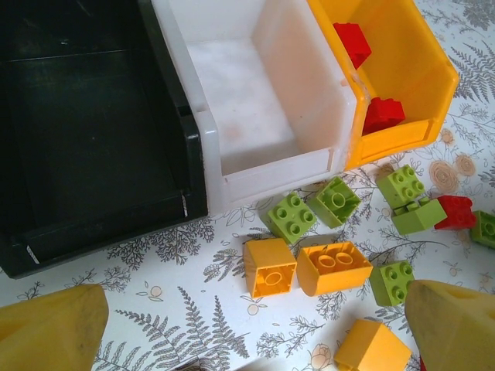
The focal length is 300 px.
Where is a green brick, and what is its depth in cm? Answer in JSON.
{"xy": [334, 204], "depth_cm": 25.4}
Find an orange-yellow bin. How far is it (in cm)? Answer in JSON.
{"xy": [407, 69], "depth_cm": 29.6}
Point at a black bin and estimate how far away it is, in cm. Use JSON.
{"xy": [102, 162], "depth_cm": 22.8}
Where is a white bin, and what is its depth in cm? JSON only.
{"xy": [272, 100], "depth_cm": 29.4}
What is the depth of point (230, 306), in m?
0.23
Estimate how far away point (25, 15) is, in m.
0.20
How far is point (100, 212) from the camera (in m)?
0.18
